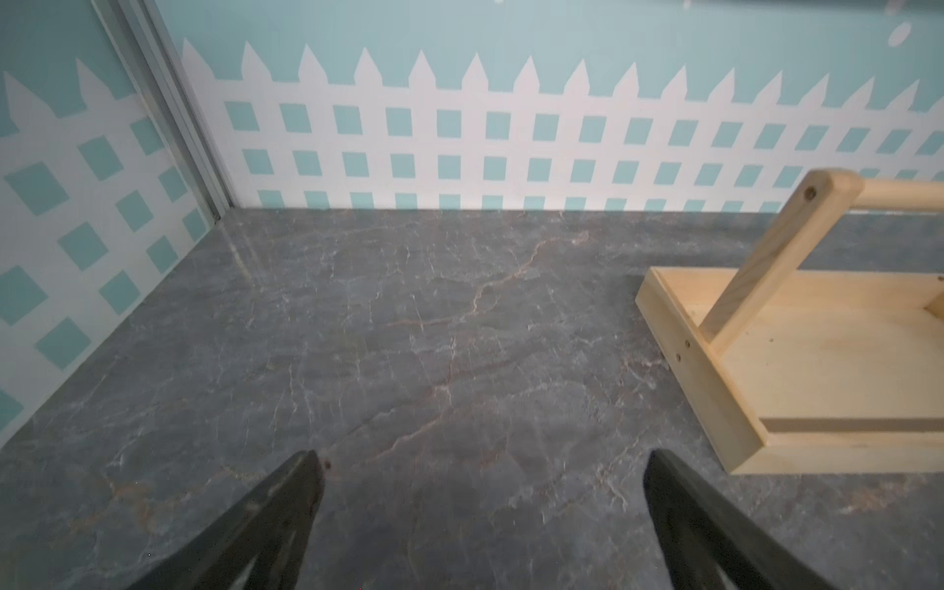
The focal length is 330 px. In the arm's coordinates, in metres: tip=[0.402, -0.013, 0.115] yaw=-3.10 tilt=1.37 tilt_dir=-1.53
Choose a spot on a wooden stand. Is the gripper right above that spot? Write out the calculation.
Wooden stand: at (804, 357)
Where the gripper would land: (469, 577)
Offset right in the picture ≈ 0.275 m
Offset up in the picture ≈ 0.136 m
Picture right, in the arm's axes = (cos(yaw), sin(yaw)) = (cos(-3.10), sin(-3.10)) = (-0.999, -0.042)
Picture up, in the arm's axes = (-sin(yaw), cos(yaw)) = (0.042, -0.999)
Move = offset right × picture right + offset up × picture up = 0.275 × (-0.999, -0.042) + 0.136 × (0.042, -0.999) = (-0.269, -0.147) m
New position = tip + move = (0.402, -0.013) + (-0.269, -0.147) = (0.133, -0.160) m
Length of the move = √((-0.269)² + (-0.147)²) = 0.307 m
Lined up (within 0.02 m)? 0.307 ≥ 0.02, so no
